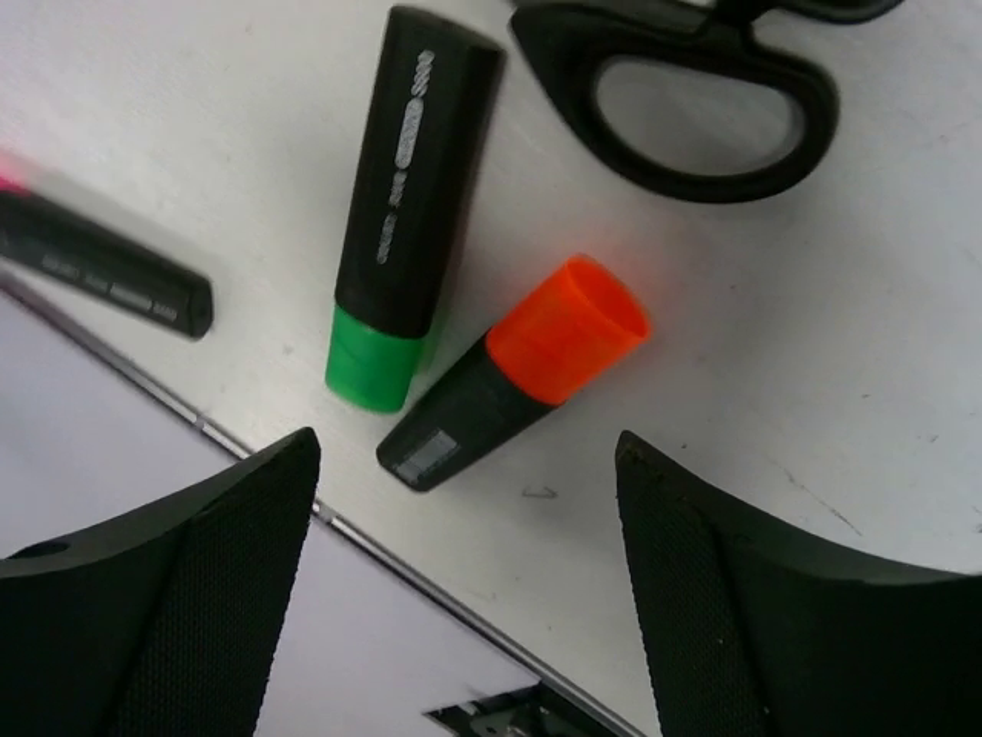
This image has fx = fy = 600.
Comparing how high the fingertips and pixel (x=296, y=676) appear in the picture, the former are higher.
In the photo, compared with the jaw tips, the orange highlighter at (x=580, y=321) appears higher.
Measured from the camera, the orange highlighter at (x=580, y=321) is 137 mm away.
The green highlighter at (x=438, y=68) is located 84 mm from the end effector's fingertips.
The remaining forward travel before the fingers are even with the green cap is 27 mm.
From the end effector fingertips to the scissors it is 90 mm.
